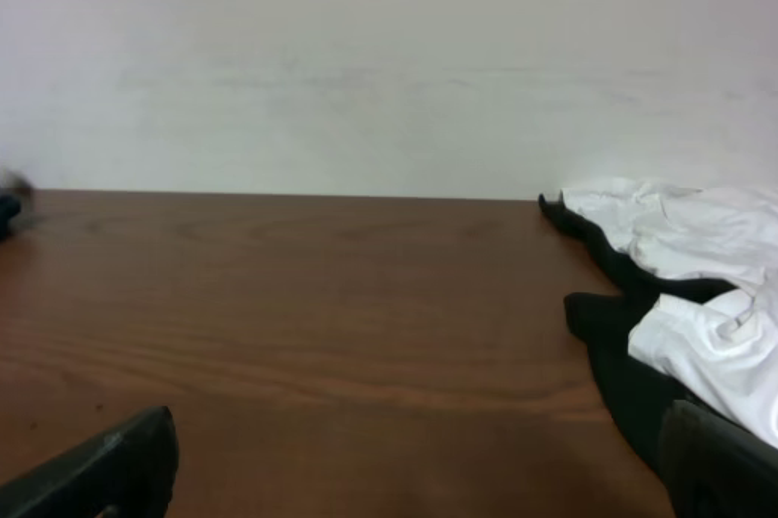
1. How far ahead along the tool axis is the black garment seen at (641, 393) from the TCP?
Looks like 7.5 inches.
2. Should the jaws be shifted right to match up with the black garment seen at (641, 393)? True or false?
True
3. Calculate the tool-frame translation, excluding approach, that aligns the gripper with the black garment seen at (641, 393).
It's 5.9 inches right and 5.6 inches down.
